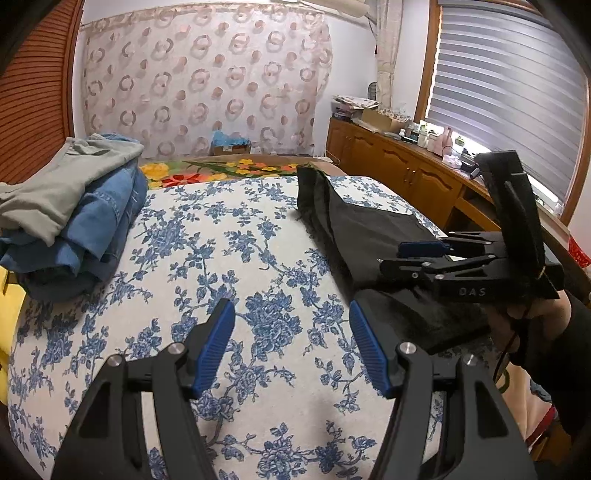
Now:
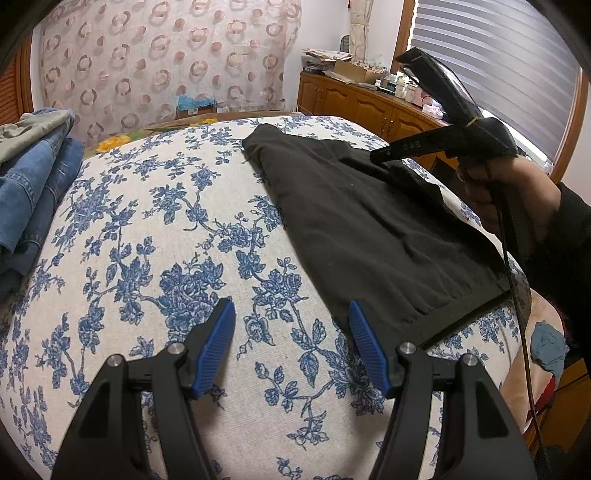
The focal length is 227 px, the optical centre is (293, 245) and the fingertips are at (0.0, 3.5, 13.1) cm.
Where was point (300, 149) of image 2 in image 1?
[341, 213]
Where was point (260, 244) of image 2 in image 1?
[316, 284]
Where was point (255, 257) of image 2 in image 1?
[313, 292]
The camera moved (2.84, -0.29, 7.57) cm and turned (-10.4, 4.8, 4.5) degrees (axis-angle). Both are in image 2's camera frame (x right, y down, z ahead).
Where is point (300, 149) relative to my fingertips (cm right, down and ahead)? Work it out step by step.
Same point in image 1: (341, 213)
Lens distortion: small
Corrected for the turn = (341, 213) rotated by (10.4, -4.8, -4.5) degrees = (319, 167)
Parallax in x = 319 - 300 = 19 px
Pixels from centre = 319 - 293 = 26 px
Depth = (focal length * move right - pixels from centre * move ahead) / parallax = (227 * 2.84 - 26 * 7.57) / 19 = (644.68 - 196.82) / 19 = 447.86 / 19 = 23.6 cm
Right of the camera ≈ 0.8 cm
Down from the camera ≈ -10.6 cm
Offset = (right, down, depth) - fingertips = (0.8, -10.6, 23.6) - (0.0, 3.5, 13.1) = (0.8, -14.1, 10.5) cm
Between the fingers? no
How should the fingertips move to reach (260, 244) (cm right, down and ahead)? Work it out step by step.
Same point in image 1: (316, 284)
Lens distortion: small
Corrected for the turn = (316, 284) rotated by (10.4, -4.8, -4.5) degrees = (298, 241)
Parallax in x = 298 - 260 = 38 px
Pixels from centre = 298 - 293 = 5 px
Depth = (focal length * move right - pixels from centre * move ahead) / parallax = (227 * 2.84 - 5 * 7.57) / 38 = (644.68 - 37.85) / 38 = 606.83 / 38 = 16.0 cm
Right of the camera = (x - centre x) * depth / focal length = (260 - 293) * 16.0 / 227 = -2.3 cm
Down from the camera = (y - centre y) * depth / focal length = (244 - 245) * 16.0 / 227 = -0.1 cm
Offset = (right, down, depth) - fingertips = (-2.3, -0.1, 16.0) - (0.0, 3.5, 13.1) = (-2.3, -3.6, 2.9) cm
Between the fingers? no
